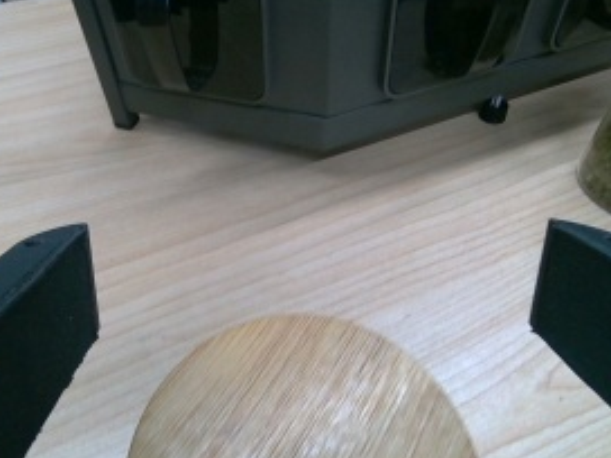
Operator: Locate a round wooden lid and estimate the distance from the camera (cm). If something is missing from the image, reply "absent".
Robot: column 304, row 405, 9.9 cm
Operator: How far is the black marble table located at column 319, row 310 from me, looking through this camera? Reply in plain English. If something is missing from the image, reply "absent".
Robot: absent
Operator: If you measured straight from pixel column 351, row 263 to pixel column 504, row 322 with a ruler, what would you get? Reply in plain English.
Robot: About 7.0 cm apart.
